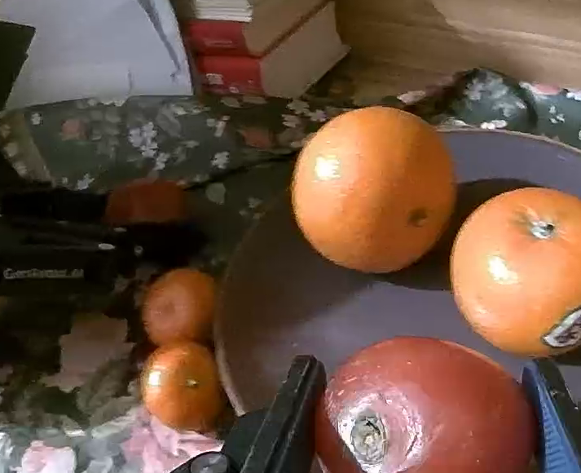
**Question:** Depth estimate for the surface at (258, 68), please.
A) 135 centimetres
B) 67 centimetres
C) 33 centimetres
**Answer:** C)

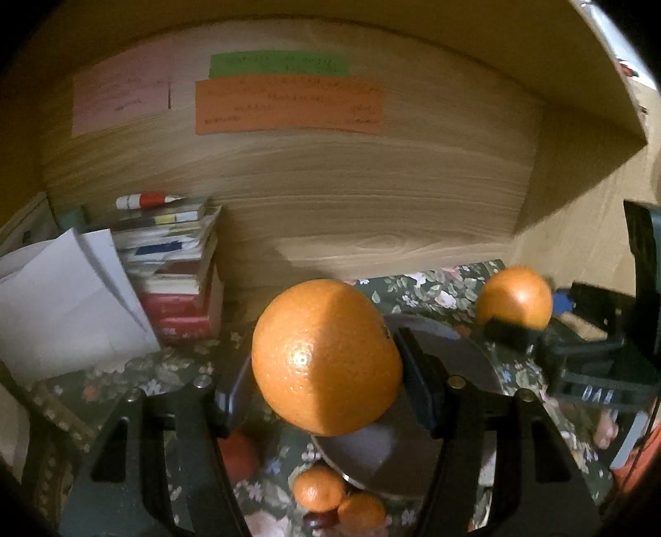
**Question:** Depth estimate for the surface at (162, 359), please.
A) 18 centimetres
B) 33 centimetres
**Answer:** A)

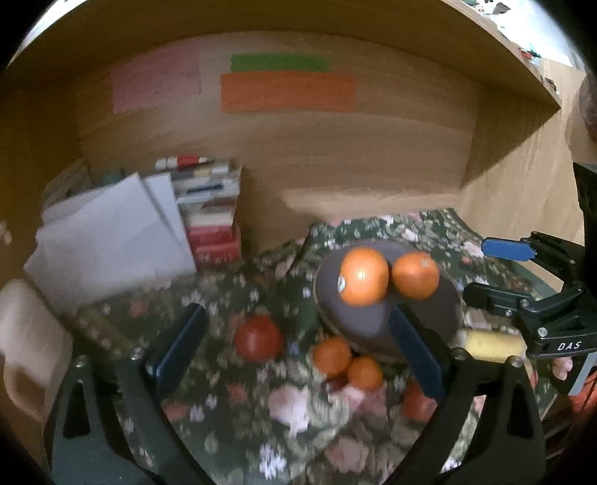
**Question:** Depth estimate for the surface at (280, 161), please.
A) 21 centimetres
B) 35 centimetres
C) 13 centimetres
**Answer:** B)

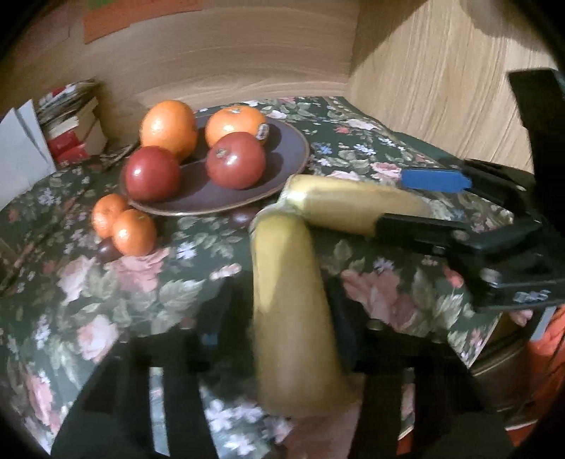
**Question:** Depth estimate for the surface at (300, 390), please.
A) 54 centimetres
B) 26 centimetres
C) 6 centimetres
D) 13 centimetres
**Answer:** C)

